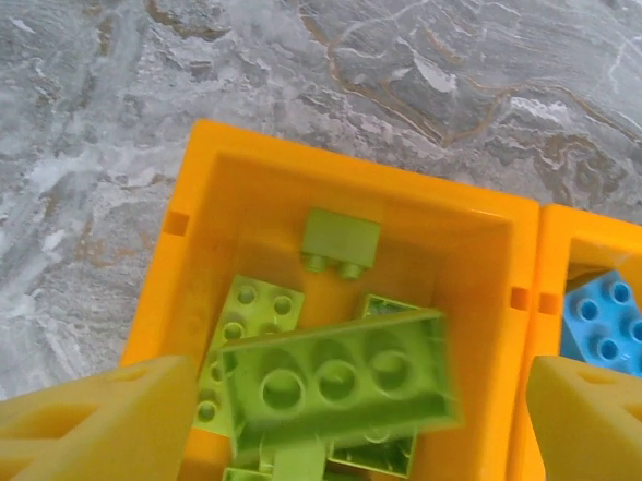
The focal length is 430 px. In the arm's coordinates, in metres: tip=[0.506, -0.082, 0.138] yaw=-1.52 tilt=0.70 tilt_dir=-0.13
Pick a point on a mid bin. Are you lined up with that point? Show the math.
Mid bin: pixel (551, 274)
Where the gripper would land if lowered straight down: (335, 359)
Gap right in the image ≈ 0.069 m
Gap up in the image ≈ 0.028 m
Image right, in the arm's axes = (cos(yaw), sin(yaw)) = (cos(-1.52), sin(-1.52)) = (0.051, -0.999)
Image up, in the arm's axes = (-sin(yaw), cos(yaw)) = (0.999, 0.051)
Move = gap right × image right + gap up × image up = 0.069 × (0.051, -0.999) + 0.028 × (0.999, 0.051) = (0.031, -0.068) m
Target = tip + move = (0.506, -0.082) + (0.031, -0.068) = (0.537, -0.150) m
Distance to move = √(0.031² + (-0.068)²) = 0.075 m
Lined up (within 0.02 m)? 0.075 ≥ 0.02, so no
